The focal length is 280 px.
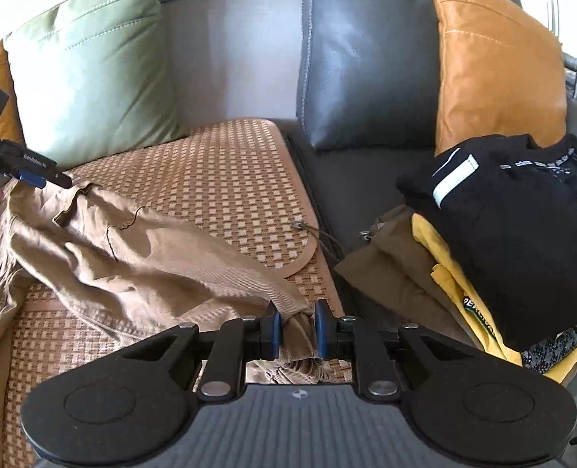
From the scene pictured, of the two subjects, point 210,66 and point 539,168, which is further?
point 210,66

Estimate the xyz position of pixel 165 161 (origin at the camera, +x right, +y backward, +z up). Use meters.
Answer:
(-0.213, -0.447, 0.125)

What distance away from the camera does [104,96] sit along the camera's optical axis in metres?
0.378

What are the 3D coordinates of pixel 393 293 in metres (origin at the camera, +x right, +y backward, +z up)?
(0.103, -0.259, -0.057)

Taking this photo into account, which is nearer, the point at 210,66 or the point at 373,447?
the point at 373,447

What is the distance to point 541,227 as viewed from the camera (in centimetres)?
15.1

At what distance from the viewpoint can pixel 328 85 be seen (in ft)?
1.403

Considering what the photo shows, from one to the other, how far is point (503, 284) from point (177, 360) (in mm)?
219

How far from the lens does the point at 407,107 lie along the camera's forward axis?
0.406 metres

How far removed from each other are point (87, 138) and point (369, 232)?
0.524 metres

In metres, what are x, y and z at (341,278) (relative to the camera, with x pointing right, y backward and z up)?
(0.054, -0.280, -0.045)

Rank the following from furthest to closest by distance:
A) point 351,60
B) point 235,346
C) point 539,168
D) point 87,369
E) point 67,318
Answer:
point 351,60
point 67,318
point 539,168
point 235,346
point 87,369

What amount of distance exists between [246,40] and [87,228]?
1.466ft

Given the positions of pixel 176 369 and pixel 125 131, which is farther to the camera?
pixel 125 131

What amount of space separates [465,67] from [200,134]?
486 millimetres

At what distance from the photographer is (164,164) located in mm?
442

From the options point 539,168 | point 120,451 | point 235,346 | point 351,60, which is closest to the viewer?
point 120,451

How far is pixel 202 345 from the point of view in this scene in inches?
3.29

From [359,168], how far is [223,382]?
42.3 centimetres

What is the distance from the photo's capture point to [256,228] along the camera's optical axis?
1.067 ft

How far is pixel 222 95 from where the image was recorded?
52.8 centimetres

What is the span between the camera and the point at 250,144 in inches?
18.87

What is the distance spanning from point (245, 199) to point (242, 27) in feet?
1.209
